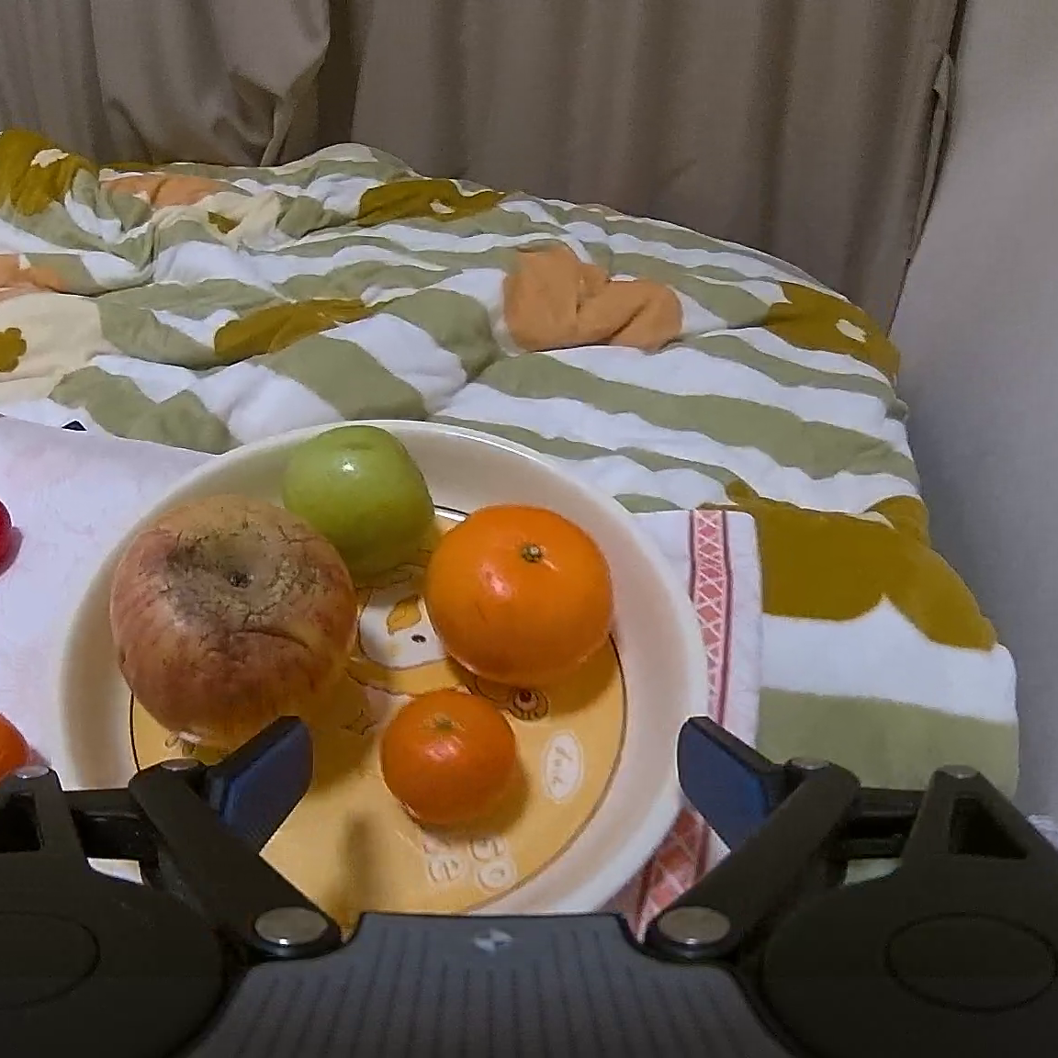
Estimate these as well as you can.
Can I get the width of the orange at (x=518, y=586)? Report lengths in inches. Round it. roughly 2in
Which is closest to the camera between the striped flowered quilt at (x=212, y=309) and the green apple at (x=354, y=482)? The green apple, it seems.
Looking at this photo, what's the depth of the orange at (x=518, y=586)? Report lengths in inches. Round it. Close to 8in.
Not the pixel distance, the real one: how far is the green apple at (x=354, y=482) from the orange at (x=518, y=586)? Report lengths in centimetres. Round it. approx 6cm
